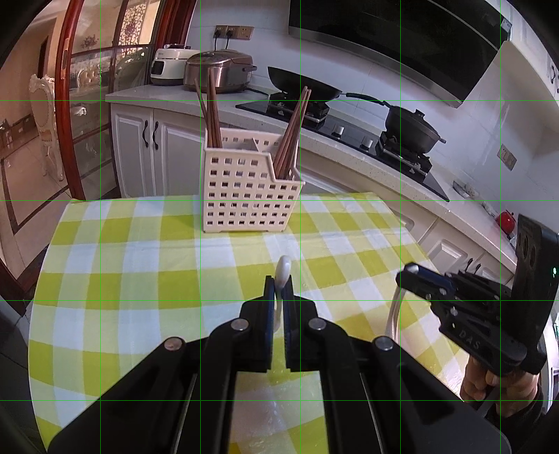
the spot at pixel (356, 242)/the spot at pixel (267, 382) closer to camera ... spot at pixel (267, 382)
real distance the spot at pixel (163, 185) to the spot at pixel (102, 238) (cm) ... 72.7
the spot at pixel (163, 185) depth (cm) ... 90.4
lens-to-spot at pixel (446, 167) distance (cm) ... 90.4
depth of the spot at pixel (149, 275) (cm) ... 25.2
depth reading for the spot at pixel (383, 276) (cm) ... 36.5
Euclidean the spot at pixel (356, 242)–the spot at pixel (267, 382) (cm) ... 31.3
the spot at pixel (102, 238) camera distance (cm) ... 26.3
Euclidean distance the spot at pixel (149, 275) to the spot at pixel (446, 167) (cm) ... 136.5
